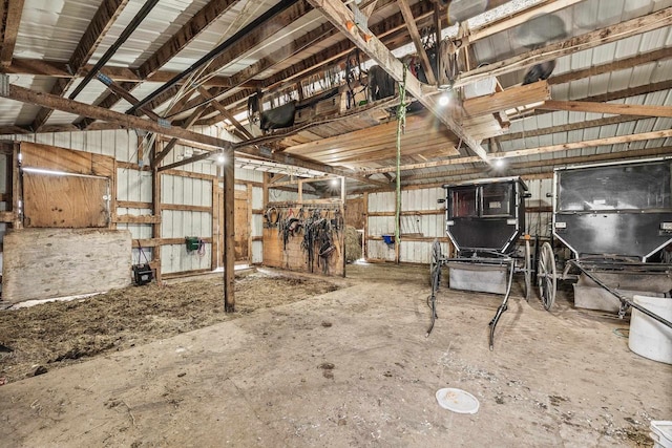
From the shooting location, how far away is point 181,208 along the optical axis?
22.4 feet

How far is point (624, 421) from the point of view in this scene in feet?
5.70

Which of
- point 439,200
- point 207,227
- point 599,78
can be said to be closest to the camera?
point 599,78

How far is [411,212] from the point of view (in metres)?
9.52

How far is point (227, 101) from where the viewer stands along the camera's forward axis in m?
4.51

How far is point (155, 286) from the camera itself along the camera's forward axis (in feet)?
18.4

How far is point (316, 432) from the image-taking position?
1636 millimetres

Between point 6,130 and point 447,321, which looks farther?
point 6,130

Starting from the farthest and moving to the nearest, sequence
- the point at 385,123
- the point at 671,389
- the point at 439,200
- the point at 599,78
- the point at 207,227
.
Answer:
1. the point at 207,227
2. the point at 439,200
3. the point at 599,78
4. the point at 385,123
5. the point at 671,389

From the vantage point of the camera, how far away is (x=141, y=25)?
2506 millimetres

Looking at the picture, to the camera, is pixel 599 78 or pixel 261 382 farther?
pixel 599 78

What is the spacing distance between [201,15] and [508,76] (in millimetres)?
3741

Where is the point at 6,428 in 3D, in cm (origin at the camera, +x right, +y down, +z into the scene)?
(-199, 124, 168)

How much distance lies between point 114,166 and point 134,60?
355 centimetres

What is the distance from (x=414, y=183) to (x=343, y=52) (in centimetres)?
716

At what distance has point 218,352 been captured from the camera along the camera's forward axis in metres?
2.71

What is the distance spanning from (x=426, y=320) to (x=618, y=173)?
12.7ft

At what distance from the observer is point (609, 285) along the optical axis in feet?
13.0

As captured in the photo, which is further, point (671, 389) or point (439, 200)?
point (439, 200)

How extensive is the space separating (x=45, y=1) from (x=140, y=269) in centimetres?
487

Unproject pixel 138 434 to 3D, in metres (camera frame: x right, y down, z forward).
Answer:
(-1.16, 1.23, 1.63)

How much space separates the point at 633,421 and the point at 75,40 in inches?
207

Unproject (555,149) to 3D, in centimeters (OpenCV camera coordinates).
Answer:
(372, -126, 472)
